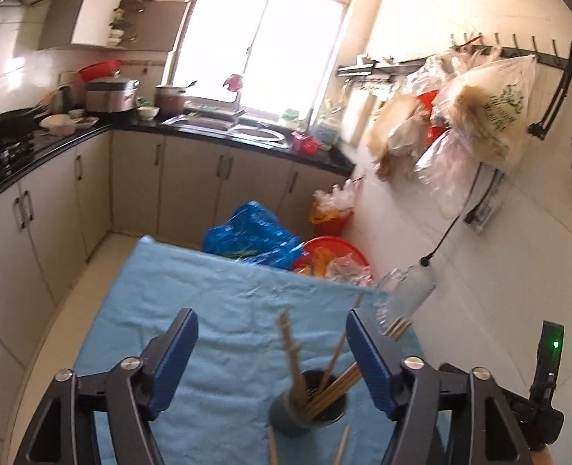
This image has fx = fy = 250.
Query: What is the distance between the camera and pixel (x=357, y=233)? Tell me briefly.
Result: Depth: 124.2 centimeters.
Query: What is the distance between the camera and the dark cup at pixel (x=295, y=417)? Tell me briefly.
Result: Depth: 24.7 centimeters.
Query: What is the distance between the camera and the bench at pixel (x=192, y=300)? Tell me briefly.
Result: Depth: 44.7 centimeters.
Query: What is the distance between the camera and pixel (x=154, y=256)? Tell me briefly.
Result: Depth: 50.2 centimeters.
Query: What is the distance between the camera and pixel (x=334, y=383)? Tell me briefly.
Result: Depth: 28.5 centimeters.
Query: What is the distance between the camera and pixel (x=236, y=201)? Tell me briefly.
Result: Depth: 147.1 centimeters.
